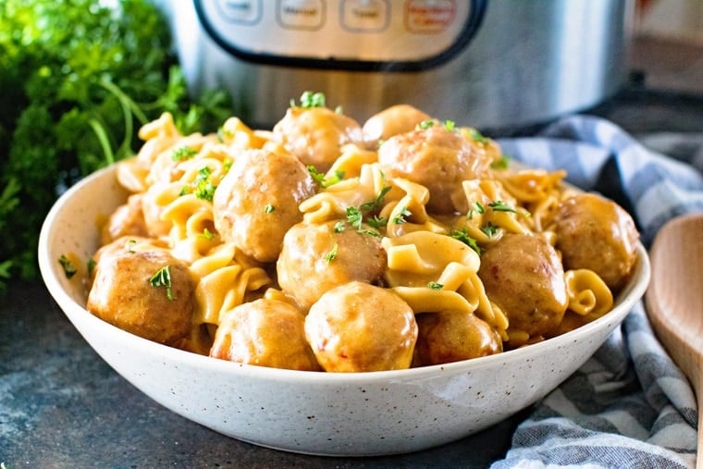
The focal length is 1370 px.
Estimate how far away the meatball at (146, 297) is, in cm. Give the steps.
Edges: (87, 298), (193, 298)
Actual size ≈ 3.3 cm
Size in pixels = 193 − 87 = 106 px
Depth = focal length × actual size ÷ size in pixels = 1370 × 3.3 ÷ 106 = 42.7 cm
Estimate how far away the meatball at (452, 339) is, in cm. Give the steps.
Edges: (414, 350), (502, 341)
Actual size ≈ 2.7 cm
Size in pixels = √((502 − 414)² + (350 − 341)²) = 88 px
Depth = focal length × actual size ÷ size in pixels = 1370 × 2.7 ÷ 88 = 42.0 cm
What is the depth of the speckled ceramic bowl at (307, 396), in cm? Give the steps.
Edges: (38, 239), (621, 324)
Actual size ≈ 17.5 cm
Size in pixels = √((621 − 38)² + (324 − 239)²) = 589 px
Depth = focal length × actual size ÷ size in pixels = 1370 × 17.5 ÷ 589 = 40.7 cm
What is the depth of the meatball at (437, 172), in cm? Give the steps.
Edges: (384, 141), (465, 211)
Actual size ≈ 3.6 cm
Size in pixels = √((465 − 384)² + (211 − 141)²) = 107 px
Depth = focal length × actual size ÷ size in pixels = 1370 × 3.6 ÷ 107 = 46.1 cm
